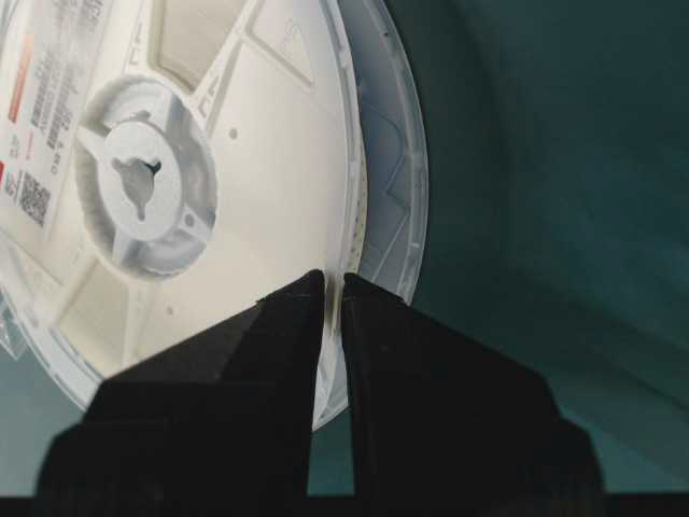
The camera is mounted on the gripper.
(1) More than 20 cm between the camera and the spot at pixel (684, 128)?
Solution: no
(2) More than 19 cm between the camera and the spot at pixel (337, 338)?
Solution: no
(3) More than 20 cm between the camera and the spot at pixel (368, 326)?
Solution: no
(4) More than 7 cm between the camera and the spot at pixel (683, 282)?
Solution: yes
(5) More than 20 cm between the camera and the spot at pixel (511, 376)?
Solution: no
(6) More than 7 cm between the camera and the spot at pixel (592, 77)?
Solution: yes
